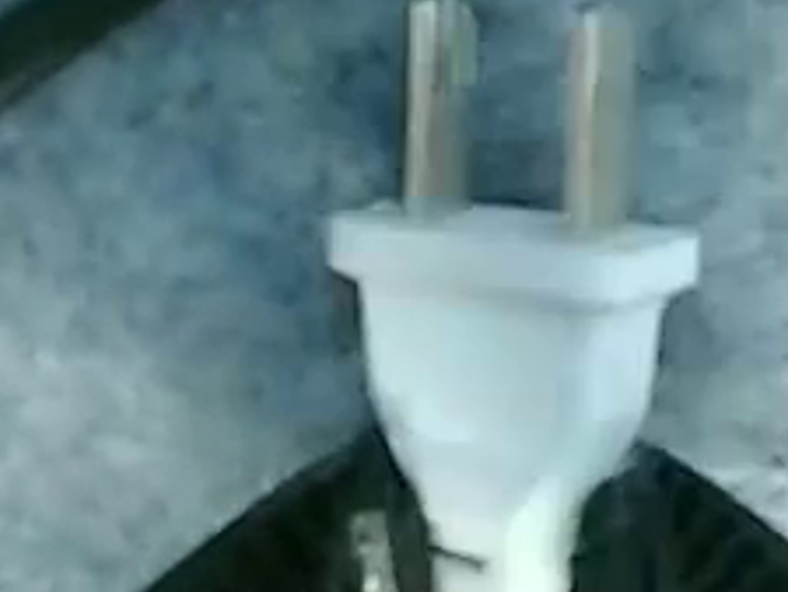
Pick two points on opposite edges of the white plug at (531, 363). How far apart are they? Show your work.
Actual size: about 1.9 cm
Edges: (377, 402), (656, 332)
Size in the image = sqrt((656 - 377)^2 + (402 - 332)^2) = 288 px
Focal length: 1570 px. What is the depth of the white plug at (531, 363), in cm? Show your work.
Depth = focal length * actual size / size in the image = 1570 * 1.9 / 288 = 10.4 cm
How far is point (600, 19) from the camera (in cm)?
11.2
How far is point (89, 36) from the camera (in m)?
0.113
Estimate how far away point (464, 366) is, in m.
0.104
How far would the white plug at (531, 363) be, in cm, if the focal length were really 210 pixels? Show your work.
Depth = focal length * actual size / size in the image = 210 * 1.9 / 288 = 1.4 cm
